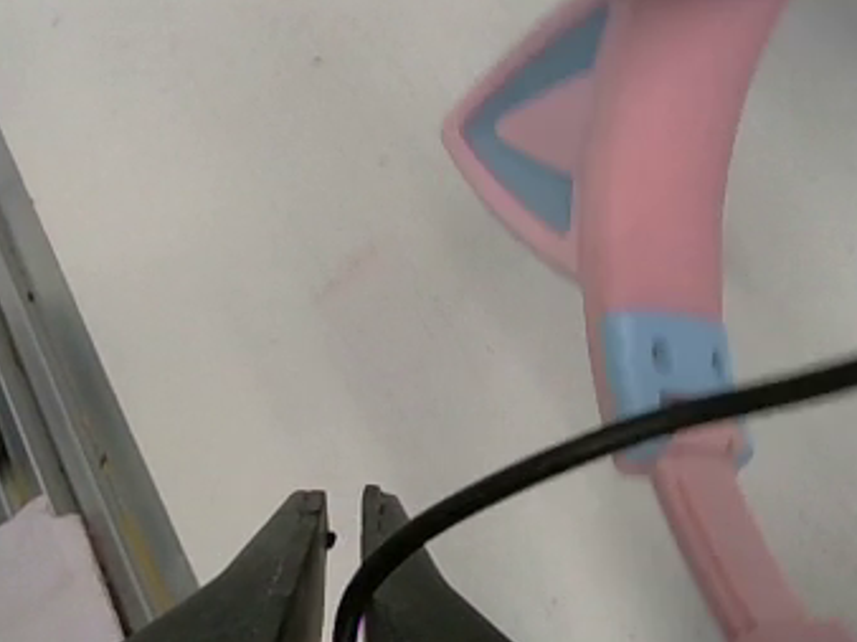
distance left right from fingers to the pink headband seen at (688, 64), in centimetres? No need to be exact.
5 to the right
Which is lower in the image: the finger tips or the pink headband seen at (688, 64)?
the finger tips
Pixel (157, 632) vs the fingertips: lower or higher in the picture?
lower
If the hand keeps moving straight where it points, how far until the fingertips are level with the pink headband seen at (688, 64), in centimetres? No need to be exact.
6
